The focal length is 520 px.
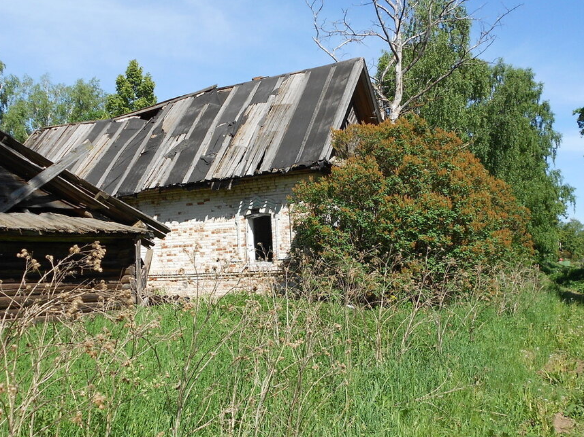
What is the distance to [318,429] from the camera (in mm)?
3866

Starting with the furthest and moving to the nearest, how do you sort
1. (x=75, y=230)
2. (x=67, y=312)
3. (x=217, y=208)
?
(x=217, y=208) → (x=75, y=230) → (x=67, y=312)

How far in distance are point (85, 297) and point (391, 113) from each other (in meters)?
16.3

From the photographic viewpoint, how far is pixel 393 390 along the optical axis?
4872mm

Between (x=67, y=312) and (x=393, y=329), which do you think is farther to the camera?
(x=393, y=329)

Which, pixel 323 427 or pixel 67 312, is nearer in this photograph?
pixel 67 312

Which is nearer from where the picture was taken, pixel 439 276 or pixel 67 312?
pixel 67 312

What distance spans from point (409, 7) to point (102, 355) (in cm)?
2244

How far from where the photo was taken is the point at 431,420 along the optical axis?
15.0 feet

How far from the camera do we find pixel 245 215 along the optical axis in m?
14.4

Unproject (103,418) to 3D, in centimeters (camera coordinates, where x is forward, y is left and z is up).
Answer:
(300, 112, -120)

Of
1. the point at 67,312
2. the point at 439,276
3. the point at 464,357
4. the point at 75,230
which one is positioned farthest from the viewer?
the point at 439,276

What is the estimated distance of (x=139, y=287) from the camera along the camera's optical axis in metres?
10.5

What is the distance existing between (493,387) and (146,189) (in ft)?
38.6

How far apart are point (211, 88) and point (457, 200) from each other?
1031 cm

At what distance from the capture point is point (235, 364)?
4.20m

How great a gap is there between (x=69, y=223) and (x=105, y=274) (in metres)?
1.53

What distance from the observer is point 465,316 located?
732 cm

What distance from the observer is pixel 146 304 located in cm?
990

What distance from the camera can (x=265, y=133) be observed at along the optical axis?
1471 cm

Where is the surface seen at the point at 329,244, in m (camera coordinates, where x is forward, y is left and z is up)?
(11.27, -0.78, -0.56)

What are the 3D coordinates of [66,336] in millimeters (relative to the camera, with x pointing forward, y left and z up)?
(3757, 1687, -886)

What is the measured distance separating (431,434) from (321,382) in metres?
1.00
